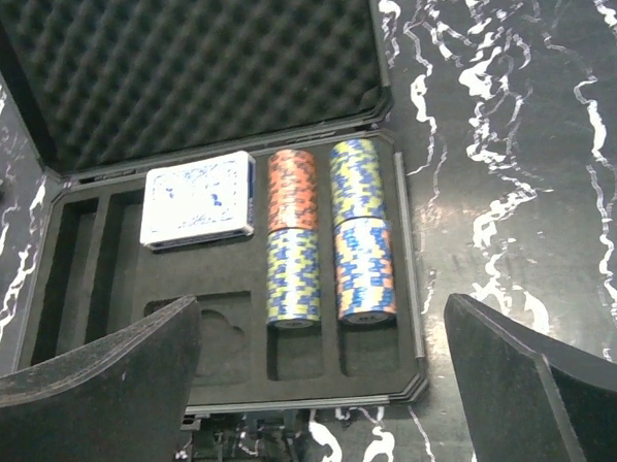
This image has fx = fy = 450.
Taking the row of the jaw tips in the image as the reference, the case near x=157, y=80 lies above it.
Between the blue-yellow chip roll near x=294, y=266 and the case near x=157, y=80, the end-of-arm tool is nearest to the blue-yellow chip roll.
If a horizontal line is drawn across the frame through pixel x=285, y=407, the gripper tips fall above it.
